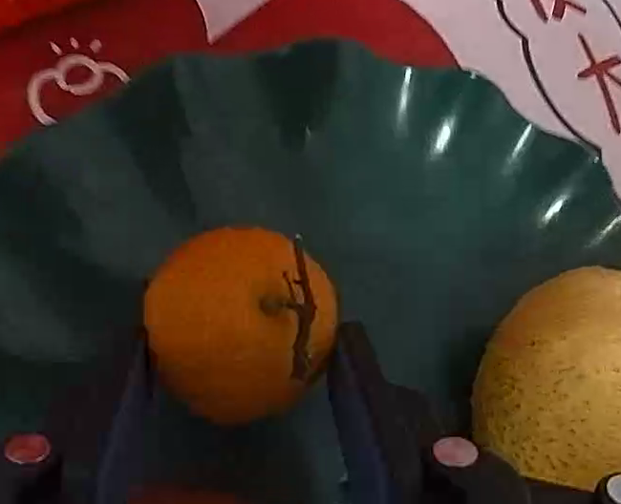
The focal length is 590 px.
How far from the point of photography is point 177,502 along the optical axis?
0.097 meters

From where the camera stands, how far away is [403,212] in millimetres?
163

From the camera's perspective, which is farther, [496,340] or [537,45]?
[537,45]

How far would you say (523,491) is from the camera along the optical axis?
0.071m

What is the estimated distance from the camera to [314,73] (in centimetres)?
15.7

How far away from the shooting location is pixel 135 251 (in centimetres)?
13.9

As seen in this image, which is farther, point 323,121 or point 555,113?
point 555,113

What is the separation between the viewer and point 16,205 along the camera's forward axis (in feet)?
0.414

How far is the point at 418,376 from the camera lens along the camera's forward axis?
156 millimetres

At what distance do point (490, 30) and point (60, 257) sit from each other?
0.182 m

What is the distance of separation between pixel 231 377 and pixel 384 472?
0.114 ft

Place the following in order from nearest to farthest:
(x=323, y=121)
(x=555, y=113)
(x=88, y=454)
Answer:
(x=88, y=454) < (x=323, y=121) < (x=555, y=113)

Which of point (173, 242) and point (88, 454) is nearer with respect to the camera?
point (88, 454)

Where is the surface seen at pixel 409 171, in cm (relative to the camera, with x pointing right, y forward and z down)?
(2.8, 16.5, -2.2)

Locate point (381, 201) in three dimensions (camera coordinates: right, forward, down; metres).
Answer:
(0.020, 0.162, -0.014)

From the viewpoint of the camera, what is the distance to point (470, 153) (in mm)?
168

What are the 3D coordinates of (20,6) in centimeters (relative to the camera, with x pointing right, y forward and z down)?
(-8.5, 14.8, -7.2)

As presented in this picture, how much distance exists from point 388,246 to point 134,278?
68 mm

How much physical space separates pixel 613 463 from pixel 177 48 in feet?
0.565

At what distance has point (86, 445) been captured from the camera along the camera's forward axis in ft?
0.250

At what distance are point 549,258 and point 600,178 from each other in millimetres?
33

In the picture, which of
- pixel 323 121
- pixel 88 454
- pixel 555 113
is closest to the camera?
pixel 88 454
